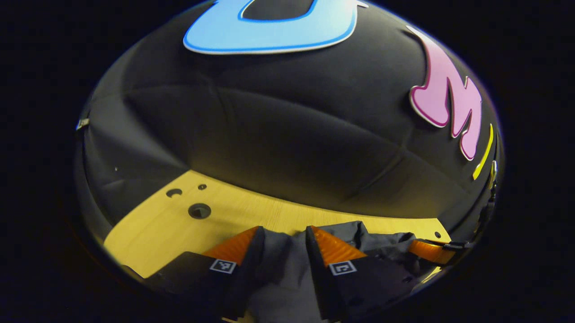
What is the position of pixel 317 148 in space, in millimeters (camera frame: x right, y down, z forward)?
(49, -30, 228)

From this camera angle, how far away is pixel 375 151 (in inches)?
8.07

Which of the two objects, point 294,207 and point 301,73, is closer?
point 301,73

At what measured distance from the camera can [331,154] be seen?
23.0 centimetres

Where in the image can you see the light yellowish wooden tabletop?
[148,229]

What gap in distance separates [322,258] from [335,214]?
11.41 inches

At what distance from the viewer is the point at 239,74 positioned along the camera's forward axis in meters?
0.160

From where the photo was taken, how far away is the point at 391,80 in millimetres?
122

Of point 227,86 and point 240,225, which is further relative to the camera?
point 240,225

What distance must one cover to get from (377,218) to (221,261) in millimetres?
431

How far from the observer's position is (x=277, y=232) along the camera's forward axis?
0.843 feet

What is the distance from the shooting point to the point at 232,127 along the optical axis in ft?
0.742

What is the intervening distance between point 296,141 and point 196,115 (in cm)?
19.8

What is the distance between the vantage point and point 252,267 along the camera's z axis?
7.3 cm

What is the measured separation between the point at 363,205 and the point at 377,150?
181mm

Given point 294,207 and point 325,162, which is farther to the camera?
point 294,207

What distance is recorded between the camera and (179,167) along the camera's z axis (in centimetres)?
35.7

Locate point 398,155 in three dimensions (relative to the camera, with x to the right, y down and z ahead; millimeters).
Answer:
(190, -18, 194)
